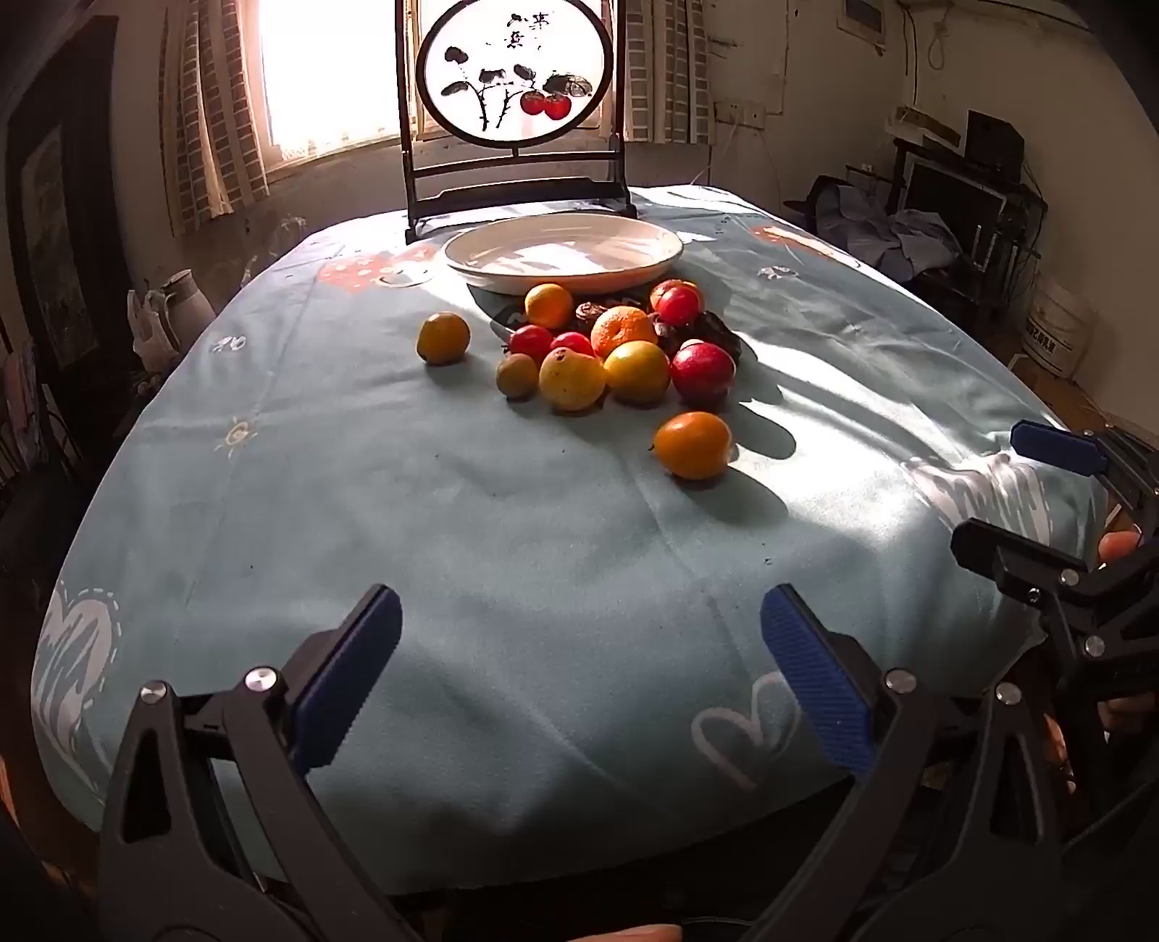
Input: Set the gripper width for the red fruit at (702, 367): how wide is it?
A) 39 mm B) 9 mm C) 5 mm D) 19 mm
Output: A)
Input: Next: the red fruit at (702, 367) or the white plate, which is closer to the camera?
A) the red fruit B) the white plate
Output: A)
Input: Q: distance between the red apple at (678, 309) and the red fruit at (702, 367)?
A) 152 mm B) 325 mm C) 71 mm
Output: C)
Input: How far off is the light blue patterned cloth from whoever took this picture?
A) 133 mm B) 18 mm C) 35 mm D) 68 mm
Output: A)
